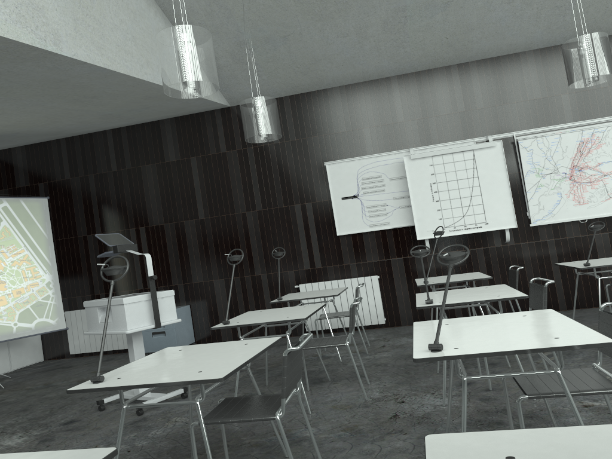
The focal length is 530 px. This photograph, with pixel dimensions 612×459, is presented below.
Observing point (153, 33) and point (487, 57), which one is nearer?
point (153, 33)

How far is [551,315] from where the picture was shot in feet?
8.21

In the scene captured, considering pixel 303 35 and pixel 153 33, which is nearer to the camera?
pixel 153 33

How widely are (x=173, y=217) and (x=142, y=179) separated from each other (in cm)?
74

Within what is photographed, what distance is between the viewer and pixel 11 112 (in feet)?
17.8

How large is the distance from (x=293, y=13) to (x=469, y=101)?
2.53m

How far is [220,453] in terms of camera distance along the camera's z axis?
312cm

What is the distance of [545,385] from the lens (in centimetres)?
225

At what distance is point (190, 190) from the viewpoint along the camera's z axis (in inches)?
294

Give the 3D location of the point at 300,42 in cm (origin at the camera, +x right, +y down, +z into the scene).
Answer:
(-6, -221, 625)

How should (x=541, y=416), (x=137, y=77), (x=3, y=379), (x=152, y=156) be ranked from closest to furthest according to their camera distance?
(x=541, y=416) < (x=137, y=77) < (x=3, y=379) < (x=152, y=156)

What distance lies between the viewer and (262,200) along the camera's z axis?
725 centimetres

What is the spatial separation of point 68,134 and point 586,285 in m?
7.23

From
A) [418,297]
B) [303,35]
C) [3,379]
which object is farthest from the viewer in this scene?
[3,379]

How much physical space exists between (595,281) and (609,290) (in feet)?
0.60

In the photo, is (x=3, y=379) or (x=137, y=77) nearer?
(x=137, y=77)

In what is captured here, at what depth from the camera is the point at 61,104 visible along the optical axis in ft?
17.9

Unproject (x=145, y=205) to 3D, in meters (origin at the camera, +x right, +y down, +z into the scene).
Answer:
(-2.30, -0.34, 7.59)

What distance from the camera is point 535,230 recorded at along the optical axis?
21.5ft

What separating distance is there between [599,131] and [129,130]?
20.3ft

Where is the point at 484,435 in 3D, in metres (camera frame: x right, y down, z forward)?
(0.39, 0.45, 1.15)

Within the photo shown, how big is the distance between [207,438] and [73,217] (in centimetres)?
648

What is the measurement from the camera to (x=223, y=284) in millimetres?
7335
